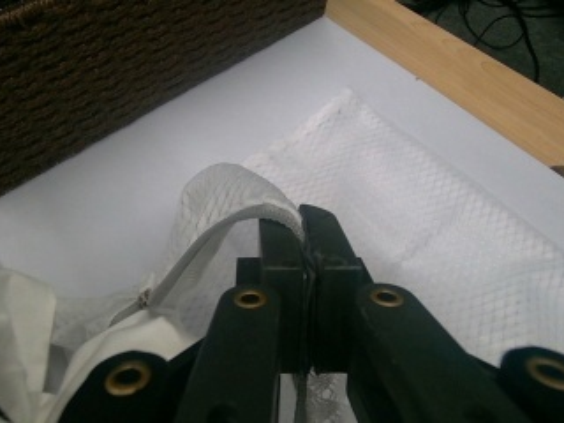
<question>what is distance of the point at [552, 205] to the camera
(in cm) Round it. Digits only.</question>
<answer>29</answer>
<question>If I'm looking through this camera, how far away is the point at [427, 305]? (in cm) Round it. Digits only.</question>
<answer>25</answer>
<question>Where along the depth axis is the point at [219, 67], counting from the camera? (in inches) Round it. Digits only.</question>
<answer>14</answer>
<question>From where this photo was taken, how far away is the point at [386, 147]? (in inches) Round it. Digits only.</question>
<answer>12</answer>
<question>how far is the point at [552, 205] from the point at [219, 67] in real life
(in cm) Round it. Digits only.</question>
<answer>30</answer>
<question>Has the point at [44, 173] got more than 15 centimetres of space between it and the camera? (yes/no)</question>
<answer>yes</answer>
